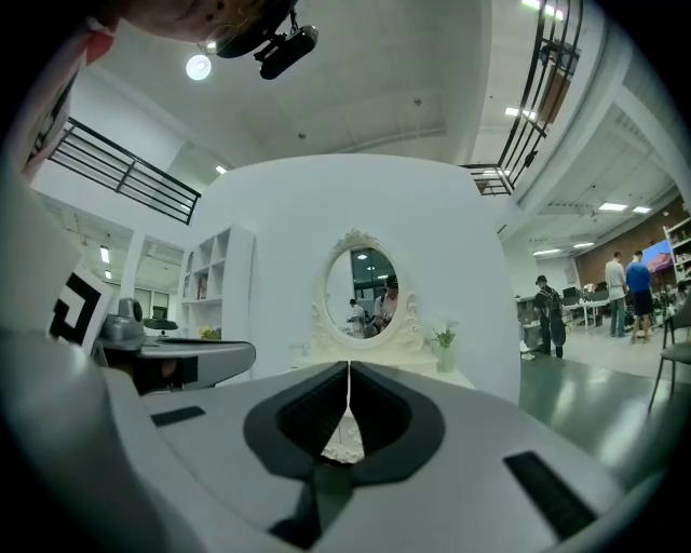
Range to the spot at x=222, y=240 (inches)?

~51.9 inches.

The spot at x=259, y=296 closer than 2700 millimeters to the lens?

Yes.

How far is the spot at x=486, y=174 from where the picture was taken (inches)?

~95.0 inches.

